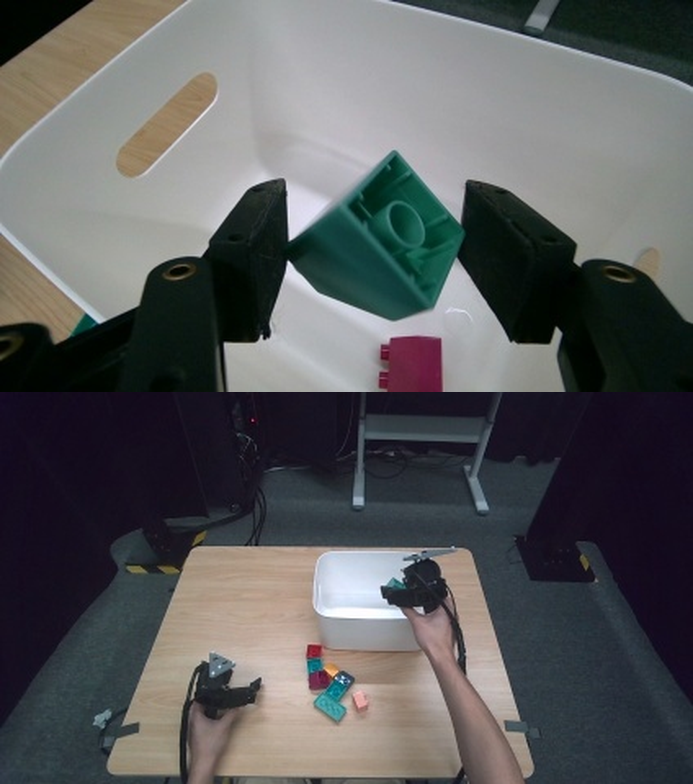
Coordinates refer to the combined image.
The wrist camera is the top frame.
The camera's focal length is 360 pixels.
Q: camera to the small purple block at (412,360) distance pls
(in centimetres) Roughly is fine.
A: 21 cm.
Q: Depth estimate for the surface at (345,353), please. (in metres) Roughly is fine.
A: 0.23 m.
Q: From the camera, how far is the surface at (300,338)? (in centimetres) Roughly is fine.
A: 24 cm.
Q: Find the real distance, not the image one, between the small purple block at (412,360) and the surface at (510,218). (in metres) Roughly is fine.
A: 0.16 m.
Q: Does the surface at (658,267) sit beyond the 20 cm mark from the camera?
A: No.
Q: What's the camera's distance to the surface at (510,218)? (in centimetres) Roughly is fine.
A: 8 cm.
